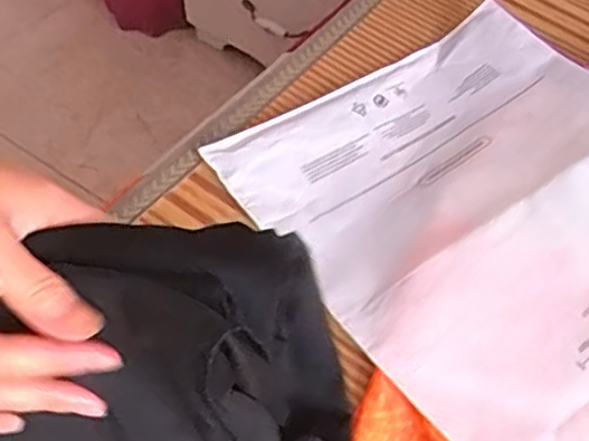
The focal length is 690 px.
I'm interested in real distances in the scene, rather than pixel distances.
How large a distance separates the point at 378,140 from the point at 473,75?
4.97 inches

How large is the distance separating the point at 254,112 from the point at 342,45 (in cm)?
13.2

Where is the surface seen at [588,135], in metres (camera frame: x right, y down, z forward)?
(0.257, -0.075, 0.585)

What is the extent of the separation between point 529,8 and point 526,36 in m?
0.109

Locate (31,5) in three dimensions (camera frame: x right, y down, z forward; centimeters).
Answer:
(-48.6, -40.0, 140.2)

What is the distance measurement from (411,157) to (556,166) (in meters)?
0.125

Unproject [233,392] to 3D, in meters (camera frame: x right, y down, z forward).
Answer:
(-0.022, 0.064, 0.254)

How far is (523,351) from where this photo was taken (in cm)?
47.6

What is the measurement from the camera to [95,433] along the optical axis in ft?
1.065

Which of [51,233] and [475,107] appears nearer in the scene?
[51,233]

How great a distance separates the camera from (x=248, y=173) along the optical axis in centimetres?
58.9

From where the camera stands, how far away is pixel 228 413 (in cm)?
25.4

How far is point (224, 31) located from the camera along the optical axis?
1260 mm

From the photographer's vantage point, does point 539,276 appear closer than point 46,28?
Yes

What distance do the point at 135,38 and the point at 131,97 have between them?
5.54 inches

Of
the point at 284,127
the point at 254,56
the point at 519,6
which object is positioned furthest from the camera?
the point at 254,56

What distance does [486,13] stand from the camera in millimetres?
704

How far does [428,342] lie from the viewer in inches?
19.21

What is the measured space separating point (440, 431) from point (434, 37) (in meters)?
0.438

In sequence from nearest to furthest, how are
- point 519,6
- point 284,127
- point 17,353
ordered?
point 17,353 < point 284,127 < point 519,6

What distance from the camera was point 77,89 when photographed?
1306mm

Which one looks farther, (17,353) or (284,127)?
(284,127)

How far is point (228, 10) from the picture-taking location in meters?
1.212
